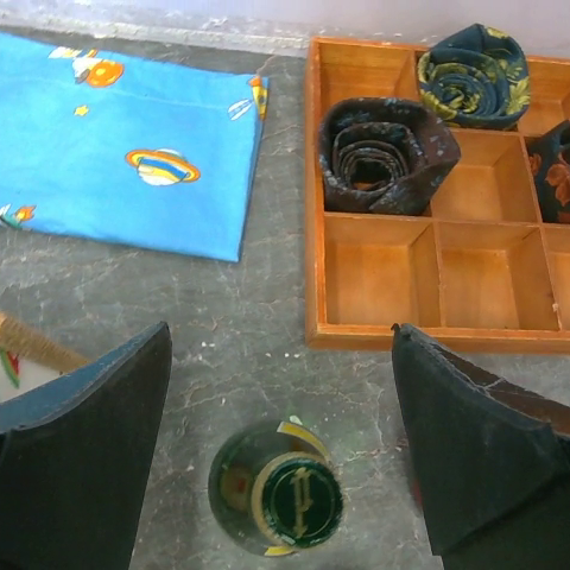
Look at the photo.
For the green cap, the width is 3 centimeters.
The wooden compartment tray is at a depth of 38 centimeters.
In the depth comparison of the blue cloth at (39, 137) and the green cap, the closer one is the green cap.
